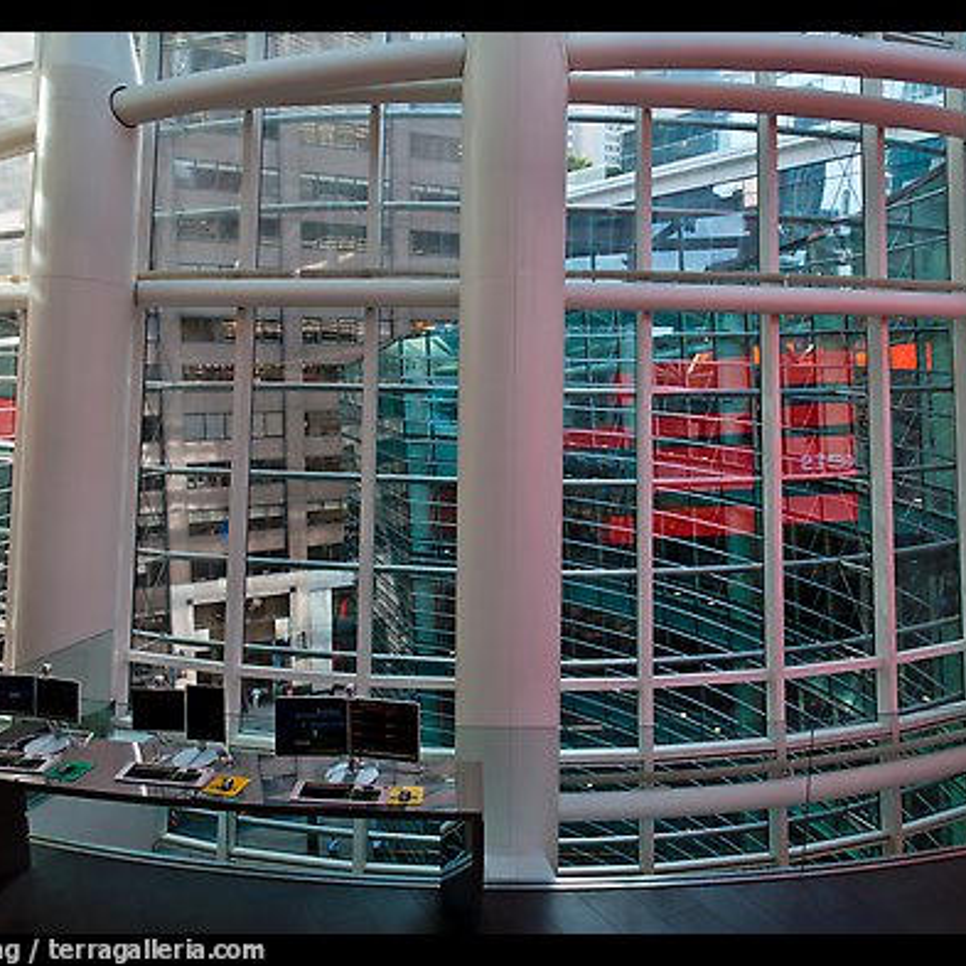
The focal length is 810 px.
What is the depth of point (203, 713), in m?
5.453
